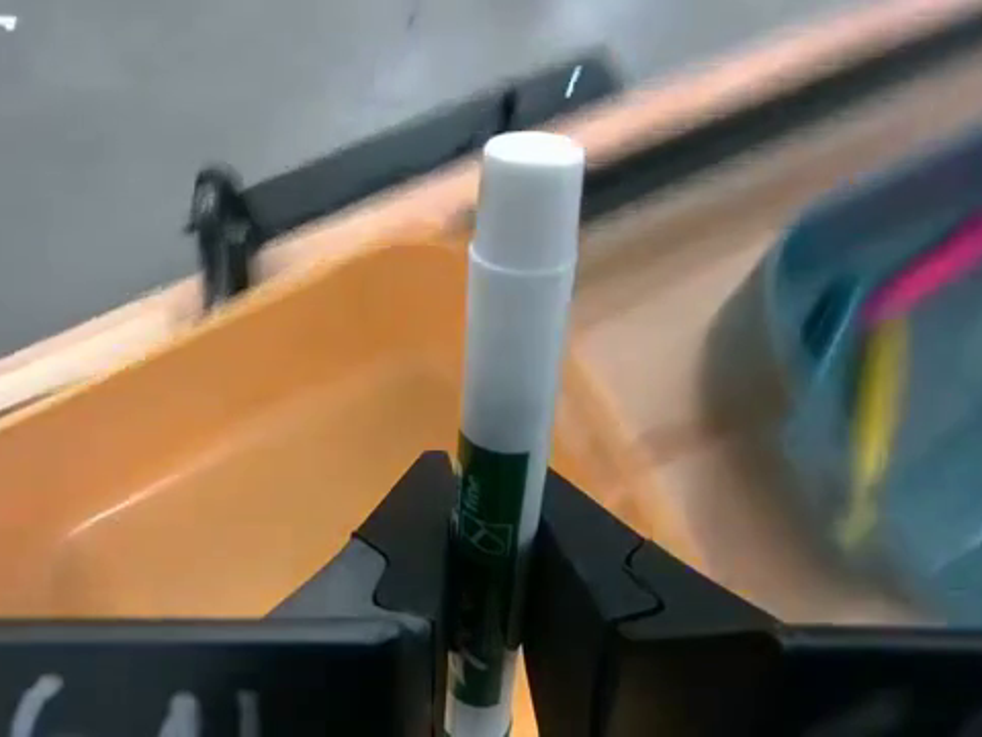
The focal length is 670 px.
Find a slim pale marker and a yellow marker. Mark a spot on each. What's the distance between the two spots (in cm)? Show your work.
Slim pale marker: pixel (530, 191), depth ≈ 6.0 cm
Yellow marker: pixel (880, 392), depth ≈ 24.2 cm
Gap across the image ≈ 15.9 cm
Depth gap = 24.2 − 6.0 = 18.2 cm
Distance = √(gap across the image² + depth gap²) = √(15.9² + 18.2²) = 24.2 cm
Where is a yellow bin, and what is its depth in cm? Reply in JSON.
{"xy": [199, 471], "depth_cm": 23.7}
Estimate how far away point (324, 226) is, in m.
0.263
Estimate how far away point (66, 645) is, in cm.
3.4
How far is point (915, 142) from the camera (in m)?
0.273
